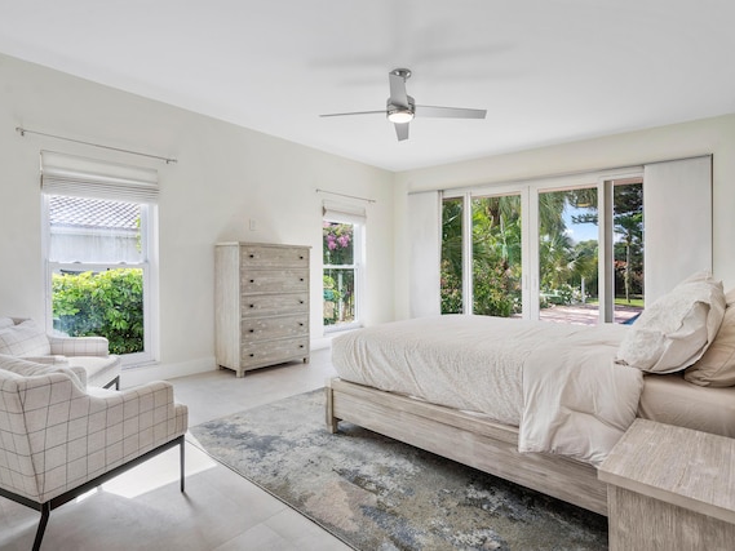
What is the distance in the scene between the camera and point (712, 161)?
4.27 meters

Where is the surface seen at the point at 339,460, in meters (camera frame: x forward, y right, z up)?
(2.38, -0.17, -1.06)

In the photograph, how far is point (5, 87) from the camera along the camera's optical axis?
2.97 meters

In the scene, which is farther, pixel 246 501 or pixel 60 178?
pixel 60 178

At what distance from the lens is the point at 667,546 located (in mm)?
1068

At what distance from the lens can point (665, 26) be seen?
2.66 meters

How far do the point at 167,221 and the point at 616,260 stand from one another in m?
4.90

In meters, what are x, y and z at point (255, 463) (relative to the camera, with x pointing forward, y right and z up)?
(2.33, -0.64, -1.07)

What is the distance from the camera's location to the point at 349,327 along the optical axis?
610 cm

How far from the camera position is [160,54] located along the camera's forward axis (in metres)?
2.95

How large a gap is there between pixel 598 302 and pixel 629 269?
0.50 m

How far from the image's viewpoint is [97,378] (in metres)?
2.58

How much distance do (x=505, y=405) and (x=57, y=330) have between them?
11.4 ft

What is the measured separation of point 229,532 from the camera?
174cm

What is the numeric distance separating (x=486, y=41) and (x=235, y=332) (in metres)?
3.27

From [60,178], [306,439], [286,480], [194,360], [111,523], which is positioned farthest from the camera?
[194,360]

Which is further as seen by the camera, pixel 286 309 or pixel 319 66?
pixel 286 309

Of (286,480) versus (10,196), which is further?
(10,196)

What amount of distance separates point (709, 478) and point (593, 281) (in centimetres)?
438

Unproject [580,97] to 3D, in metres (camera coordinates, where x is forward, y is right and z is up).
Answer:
(3.76, 1.89, 1.59)

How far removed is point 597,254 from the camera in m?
4.99

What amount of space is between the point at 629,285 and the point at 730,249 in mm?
924

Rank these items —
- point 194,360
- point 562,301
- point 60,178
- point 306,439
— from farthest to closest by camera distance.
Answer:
point 562,301, point 194,360, point 60,178, point 306,439
